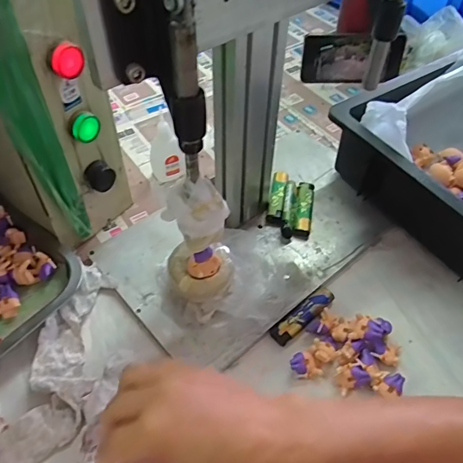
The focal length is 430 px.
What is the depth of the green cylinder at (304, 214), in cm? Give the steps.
Endpoints: (306, 182), (300, 239)
Physical span ≈ 7.0 cm
Apparent span = √((306 - 300)² + (239 - 182)²) = 57 px
Distance from the camera = focal length · physical span / apparent span = 430 · 7.0 / 57 = 52.8 cm
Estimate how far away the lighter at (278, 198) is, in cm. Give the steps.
Endpoints: (281, 171), (272, 224)
Physical span ≈ 6.8 cm
Apparent span = √((281 - 272)² + (224 - 171)²) = 54 px
Distance from the camera = focal length · physical span / apparent span = 430 · 6.8 / 54 = 54.1 cm
